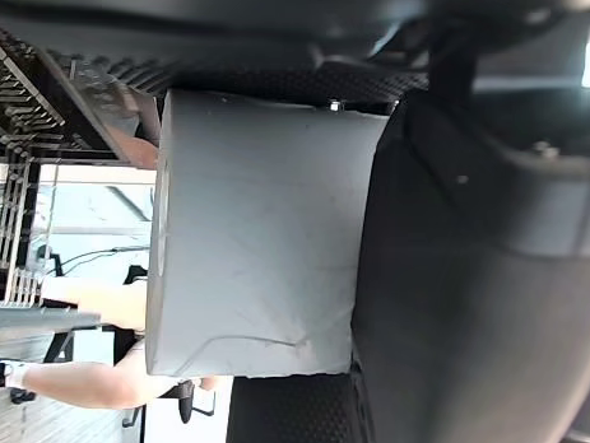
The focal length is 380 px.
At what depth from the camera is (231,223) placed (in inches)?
2.83

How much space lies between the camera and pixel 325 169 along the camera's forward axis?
0.076 m

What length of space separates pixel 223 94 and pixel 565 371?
6.9cm

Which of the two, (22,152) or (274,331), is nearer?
(274,331)

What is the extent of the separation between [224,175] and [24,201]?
71.4 centimetres

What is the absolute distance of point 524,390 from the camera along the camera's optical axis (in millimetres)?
51

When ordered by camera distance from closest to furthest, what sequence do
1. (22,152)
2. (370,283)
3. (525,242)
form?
(525,242), (370,283), (22,152)

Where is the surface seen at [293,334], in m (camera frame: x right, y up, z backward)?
(0.000, -0.022, -0.074)

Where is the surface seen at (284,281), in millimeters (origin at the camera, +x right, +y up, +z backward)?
(-2, -12, -74)

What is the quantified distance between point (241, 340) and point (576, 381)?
0.052 m

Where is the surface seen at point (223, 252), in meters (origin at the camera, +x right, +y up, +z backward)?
(-0.013, -0.006, -0.072)

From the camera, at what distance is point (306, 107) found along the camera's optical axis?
0.077 meters

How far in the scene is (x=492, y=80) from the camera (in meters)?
0.047

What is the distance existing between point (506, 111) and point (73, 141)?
0.717m

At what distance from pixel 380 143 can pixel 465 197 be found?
2.0cm

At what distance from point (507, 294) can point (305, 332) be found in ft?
0.127

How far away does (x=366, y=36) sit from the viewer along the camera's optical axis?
48mm

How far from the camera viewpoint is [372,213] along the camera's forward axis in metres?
0.065

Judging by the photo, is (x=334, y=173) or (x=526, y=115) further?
(x=334, y=173)

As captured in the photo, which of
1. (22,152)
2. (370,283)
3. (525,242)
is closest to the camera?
(525,242)

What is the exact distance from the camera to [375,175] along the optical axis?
6.5cm

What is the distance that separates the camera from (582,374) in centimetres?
5.0
